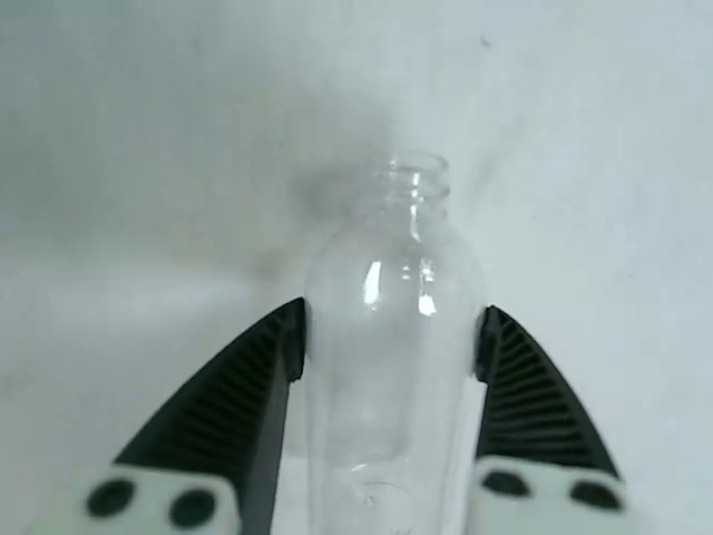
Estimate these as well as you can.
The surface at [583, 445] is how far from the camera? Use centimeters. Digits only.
8.6

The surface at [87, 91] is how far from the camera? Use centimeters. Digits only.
10.8

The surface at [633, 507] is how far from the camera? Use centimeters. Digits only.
7.4

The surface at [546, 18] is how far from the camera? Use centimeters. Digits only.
11.6

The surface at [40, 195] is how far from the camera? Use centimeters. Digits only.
11.6

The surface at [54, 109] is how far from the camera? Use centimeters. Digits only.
10.9

